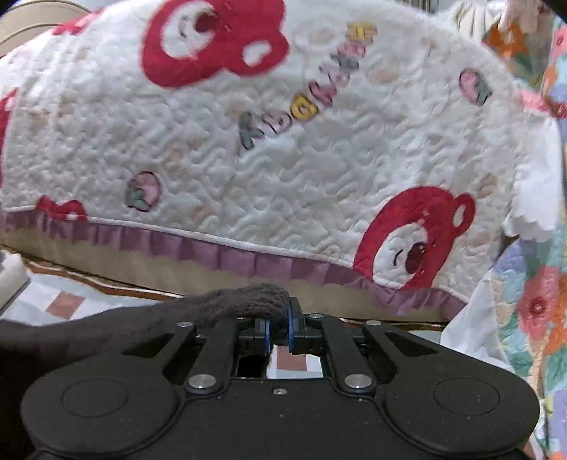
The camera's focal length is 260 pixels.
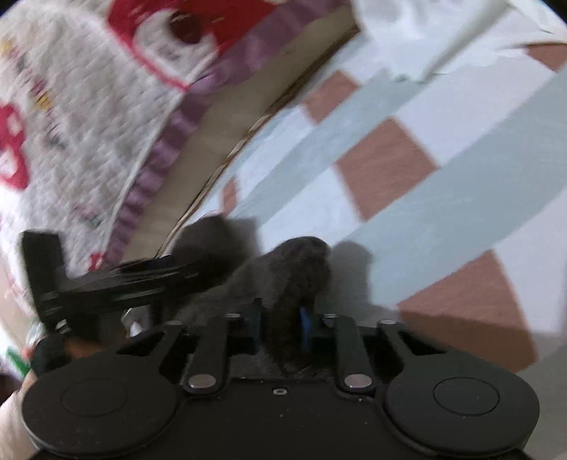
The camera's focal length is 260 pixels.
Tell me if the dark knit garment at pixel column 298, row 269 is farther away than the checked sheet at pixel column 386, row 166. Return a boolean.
false
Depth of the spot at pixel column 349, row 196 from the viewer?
Roughly 7.6 in from the viewpoint.
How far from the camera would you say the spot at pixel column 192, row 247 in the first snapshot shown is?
That's 15.4 in.
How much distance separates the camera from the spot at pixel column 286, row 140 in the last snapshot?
11.4 in, roughly.
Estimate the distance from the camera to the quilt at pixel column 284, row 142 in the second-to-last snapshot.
13.0 in from the camera.
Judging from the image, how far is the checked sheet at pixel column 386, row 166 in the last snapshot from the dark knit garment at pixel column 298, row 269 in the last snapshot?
Just about 3.9 in.
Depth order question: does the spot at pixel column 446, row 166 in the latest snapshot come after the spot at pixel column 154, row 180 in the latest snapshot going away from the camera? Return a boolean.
false
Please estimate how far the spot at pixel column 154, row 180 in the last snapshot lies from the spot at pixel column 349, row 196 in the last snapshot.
Roughly 13.8 in in a straight line.
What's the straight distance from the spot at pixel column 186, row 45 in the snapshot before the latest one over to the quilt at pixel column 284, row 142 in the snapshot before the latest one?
Approximately 8.1 in.
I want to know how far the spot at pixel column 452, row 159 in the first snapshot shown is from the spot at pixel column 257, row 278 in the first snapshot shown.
Just about 14.0 in.
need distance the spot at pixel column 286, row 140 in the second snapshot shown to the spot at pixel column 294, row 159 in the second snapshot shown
Straight line: 1.6 in.
